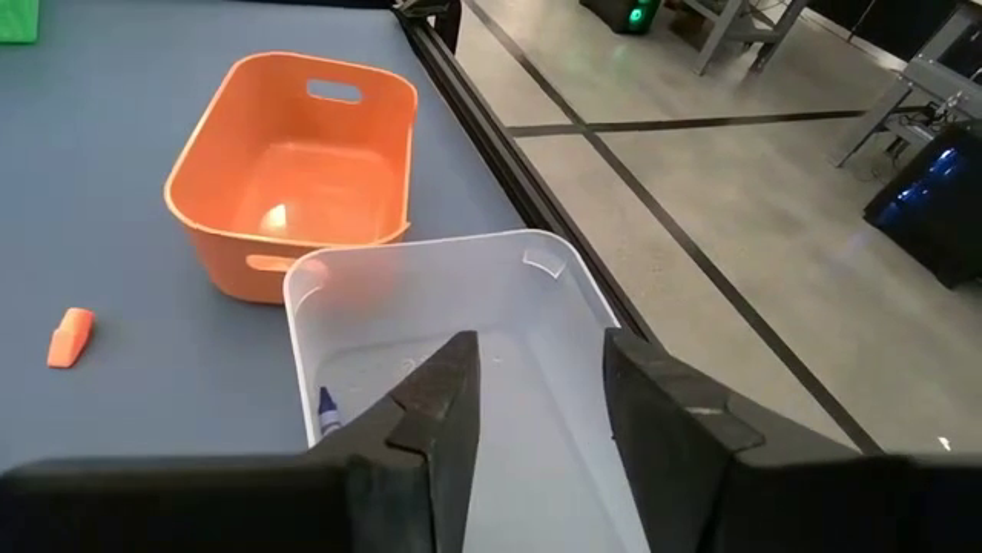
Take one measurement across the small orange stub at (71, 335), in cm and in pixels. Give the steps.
True size ≈ 2.5 cm
Opposite edges: (56, 367), (84, 309)
Size in pixels = sqrt((84 - 56)^2 + (367 - 309)^2) = 64 px
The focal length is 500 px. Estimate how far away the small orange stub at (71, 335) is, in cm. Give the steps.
Distance from the camera = focal length * true size / size in pixels = 500 * 2.5 / 64 = 19.5 cm
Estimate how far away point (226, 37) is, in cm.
40.8
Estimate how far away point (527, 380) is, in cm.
25.2
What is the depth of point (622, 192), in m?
1.915
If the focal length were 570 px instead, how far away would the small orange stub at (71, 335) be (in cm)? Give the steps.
Distance from the camera = focal length * true size / size in pixels = 570 * 2.5 / 64 = 22.3 cm
